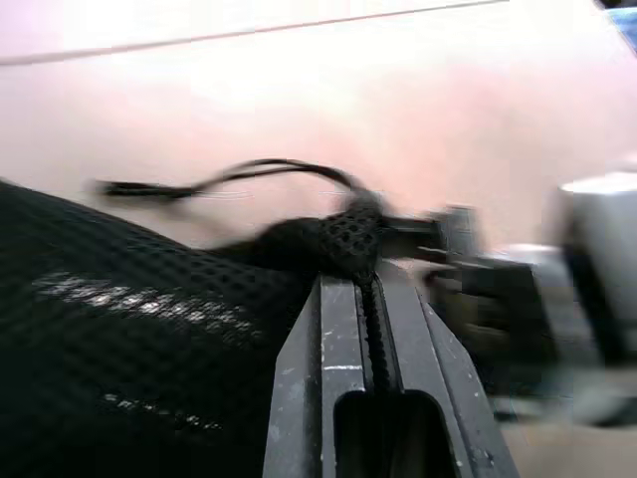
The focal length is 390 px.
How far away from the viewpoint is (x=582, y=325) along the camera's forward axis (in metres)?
0.108

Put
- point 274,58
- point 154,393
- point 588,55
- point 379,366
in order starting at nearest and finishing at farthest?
point 379,366 < point 154,393 < point 274,58 < point 588,55

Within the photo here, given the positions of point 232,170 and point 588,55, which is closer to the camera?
point 232,170

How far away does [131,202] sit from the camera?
14.9 cm

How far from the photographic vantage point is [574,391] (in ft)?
0.373

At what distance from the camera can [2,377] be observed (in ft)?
0.266

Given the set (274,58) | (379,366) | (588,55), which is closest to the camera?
(379,366)

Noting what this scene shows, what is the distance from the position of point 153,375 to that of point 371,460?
0.054 m

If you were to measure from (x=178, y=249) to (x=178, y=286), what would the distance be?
0.011 meters

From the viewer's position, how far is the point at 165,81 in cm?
17.4

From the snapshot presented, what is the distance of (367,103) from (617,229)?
16.8 centimetres

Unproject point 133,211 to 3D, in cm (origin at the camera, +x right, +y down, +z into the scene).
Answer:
(-7.1, -1.1, 14.9)

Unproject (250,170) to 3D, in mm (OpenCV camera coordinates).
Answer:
(-31, -32, 178)

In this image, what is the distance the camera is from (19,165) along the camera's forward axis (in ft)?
0.432

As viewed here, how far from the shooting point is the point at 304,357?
0.062 metres

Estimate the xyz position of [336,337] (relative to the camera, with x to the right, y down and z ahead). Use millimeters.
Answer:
(3, 16, 63)

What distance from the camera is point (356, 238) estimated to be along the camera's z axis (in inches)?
3.34

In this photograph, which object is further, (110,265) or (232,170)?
(232,170)

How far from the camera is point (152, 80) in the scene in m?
0.171

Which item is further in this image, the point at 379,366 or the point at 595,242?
the point at 595,242

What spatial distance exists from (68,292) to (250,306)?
0.140 ft

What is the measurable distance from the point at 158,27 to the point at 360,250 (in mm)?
167

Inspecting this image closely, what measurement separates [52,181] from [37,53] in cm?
5.6
